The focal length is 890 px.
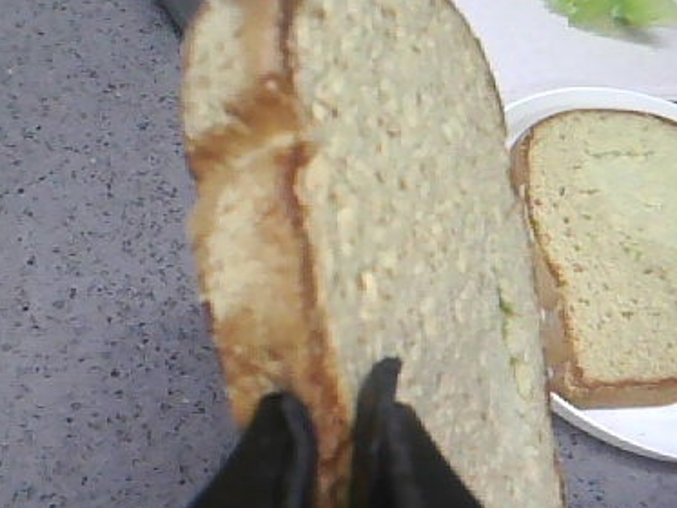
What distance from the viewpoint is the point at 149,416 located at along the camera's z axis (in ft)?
0.999

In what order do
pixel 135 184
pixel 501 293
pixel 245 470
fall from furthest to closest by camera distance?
pixel 135 184 → pixel 501 293 → pixel 245 470

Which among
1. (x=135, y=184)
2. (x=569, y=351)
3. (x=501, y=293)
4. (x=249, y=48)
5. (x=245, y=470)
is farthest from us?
(x=135, y=184)

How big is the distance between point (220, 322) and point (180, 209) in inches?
9.49

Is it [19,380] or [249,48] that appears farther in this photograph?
[19,380]

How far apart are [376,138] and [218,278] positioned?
0.035 m

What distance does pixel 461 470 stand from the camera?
0.148 meters

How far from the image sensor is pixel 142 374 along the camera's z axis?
1.024ft

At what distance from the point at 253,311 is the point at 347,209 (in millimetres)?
20

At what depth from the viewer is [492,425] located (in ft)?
0.529

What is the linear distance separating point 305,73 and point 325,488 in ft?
0.182

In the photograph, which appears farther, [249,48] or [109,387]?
[109,387]

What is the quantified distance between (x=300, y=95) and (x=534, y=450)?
3.72 inches

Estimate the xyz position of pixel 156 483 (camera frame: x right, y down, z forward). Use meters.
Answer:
(-0.059, 0.075, 0.292)

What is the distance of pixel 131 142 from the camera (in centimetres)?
36.9

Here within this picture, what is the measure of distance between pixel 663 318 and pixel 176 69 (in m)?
0.231

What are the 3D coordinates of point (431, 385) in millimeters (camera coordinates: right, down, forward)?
(15, 21, 142)

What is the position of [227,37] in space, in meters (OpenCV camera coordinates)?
(-0.016, -0.030, 0.125)

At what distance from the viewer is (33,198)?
0.344 meters

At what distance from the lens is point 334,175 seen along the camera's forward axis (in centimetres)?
12.5

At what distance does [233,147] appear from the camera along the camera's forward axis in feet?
0.402

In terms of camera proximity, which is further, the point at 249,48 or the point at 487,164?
the point at 487,164

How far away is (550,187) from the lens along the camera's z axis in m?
0.370
